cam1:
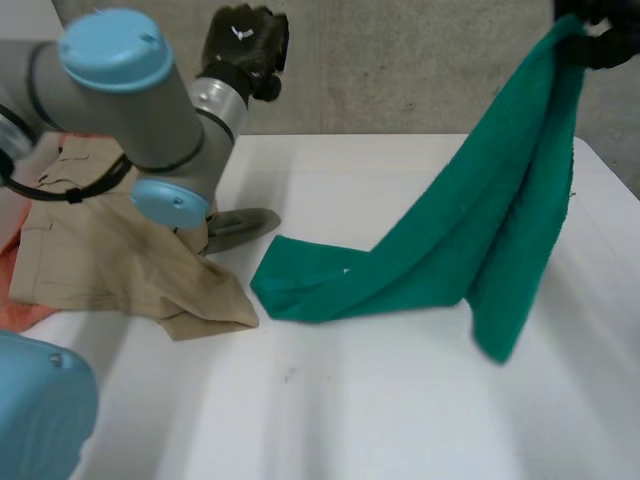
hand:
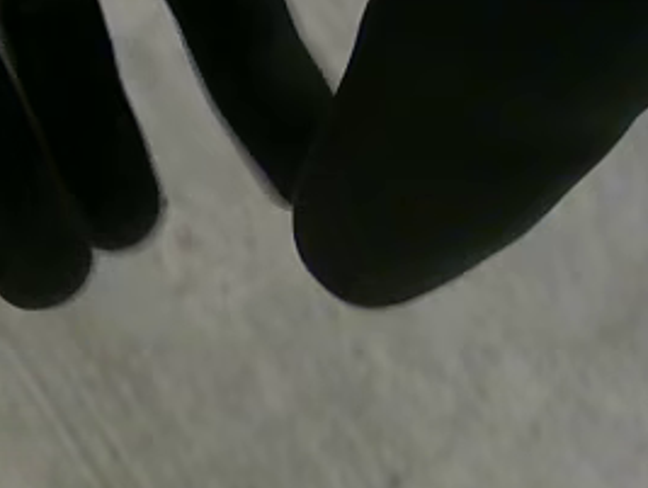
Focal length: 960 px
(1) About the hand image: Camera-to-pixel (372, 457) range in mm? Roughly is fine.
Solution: 566 mm.
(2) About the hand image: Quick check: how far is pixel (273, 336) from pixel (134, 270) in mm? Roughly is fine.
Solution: 90 mm.
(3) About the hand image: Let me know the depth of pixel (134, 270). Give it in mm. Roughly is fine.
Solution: 538 mm.
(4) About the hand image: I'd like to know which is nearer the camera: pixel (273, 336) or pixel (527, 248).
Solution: Pixel (273, 336).
